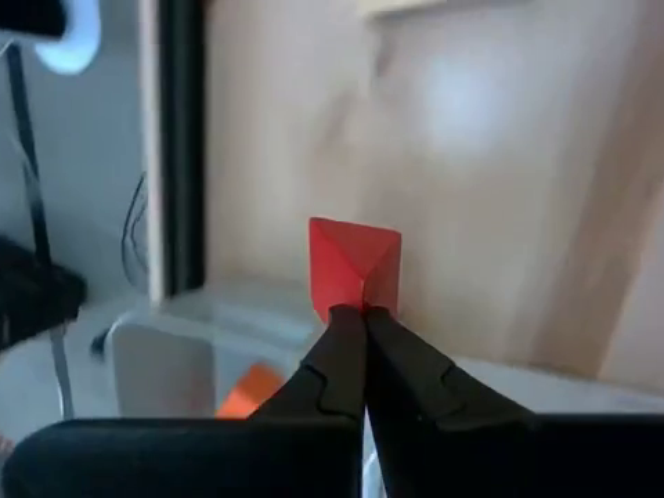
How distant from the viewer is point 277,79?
0.234 meters

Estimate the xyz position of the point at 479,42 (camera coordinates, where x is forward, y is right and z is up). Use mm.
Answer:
(197, 64, 90)

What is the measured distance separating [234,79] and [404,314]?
6.21 inches

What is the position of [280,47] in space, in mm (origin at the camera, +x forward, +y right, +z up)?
(228, -27, 103)

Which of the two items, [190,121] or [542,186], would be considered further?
[190,121]

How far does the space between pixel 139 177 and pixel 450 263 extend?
1328 mm

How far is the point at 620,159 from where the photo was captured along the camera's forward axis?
0.624ft

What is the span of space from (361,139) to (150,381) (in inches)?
6.89

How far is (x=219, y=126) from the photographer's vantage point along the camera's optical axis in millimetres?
253

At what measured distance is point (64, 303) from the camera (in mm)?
1537

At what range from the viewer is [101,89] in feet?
4.326

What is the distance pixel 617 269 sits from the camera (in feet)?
0.662

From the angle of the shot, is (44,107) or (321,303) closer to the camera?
(321,303)

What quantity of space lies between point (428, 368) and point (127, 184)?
1485mm

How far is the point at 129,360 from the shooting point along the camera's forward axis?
0.228 metres

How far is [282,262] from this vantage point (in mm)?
262

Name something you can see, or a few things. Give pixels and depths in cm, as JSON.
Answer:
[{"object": "small red block", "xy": [354, 263], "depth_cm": 11.1}]

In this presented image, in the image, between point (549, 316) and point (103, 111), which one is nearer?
point (549, 316)
